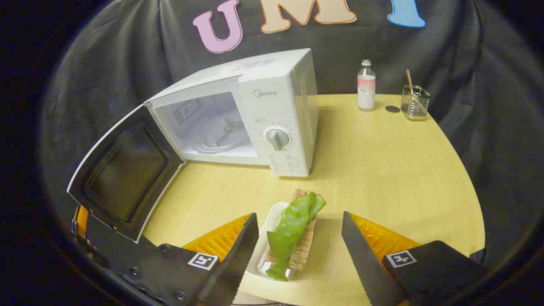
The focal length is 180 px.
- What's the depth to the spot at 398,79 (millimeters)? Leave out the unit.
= 473
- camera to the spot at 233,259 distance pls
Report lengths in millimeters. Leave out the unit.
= 83
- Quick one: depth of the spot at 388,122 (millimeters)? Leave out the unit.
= 420
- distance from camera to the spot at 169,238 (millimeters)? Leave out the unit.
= 310
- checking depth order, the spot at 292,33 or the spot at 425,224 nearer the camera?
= spot at 425,224
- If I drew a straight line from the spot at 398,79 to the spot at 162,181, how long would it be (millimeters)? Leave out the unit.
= 908
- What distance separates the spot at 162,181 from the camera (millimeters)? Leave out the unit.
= 436
